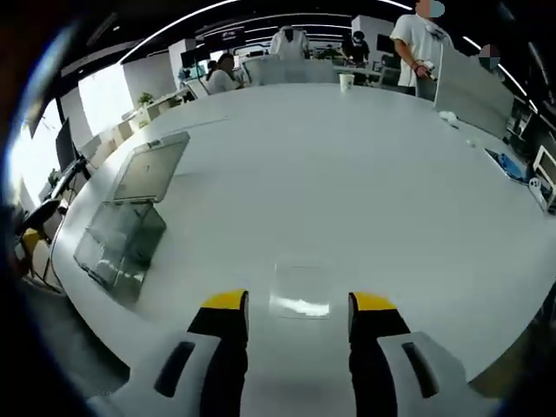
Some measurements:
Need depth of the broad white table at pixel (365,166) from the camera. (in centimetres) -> The estimated depth of the broad white table at pixel (365,166) from the camera is 25 cm.
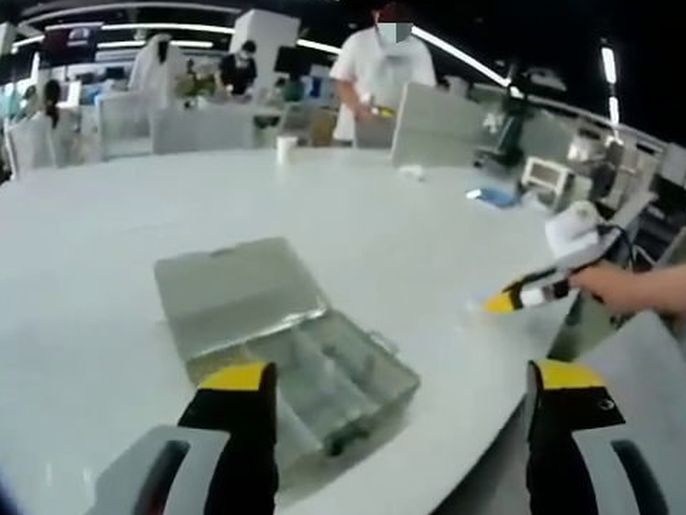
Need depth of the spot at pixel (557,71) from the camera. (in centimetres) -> The estimated depth of the spot at pixel (557,71) from the camera is 336 cm.
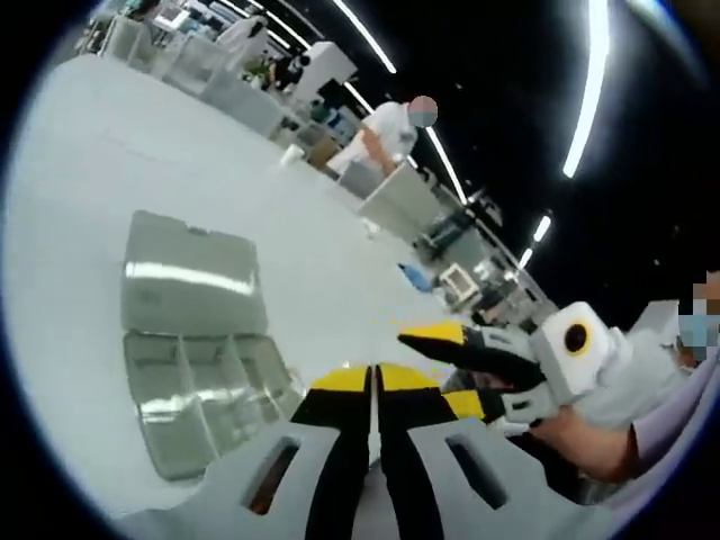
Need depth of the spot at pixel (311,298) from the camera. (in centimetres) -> The estimated depth of the spot at pixel (311,298) from the camera is 42 cm.
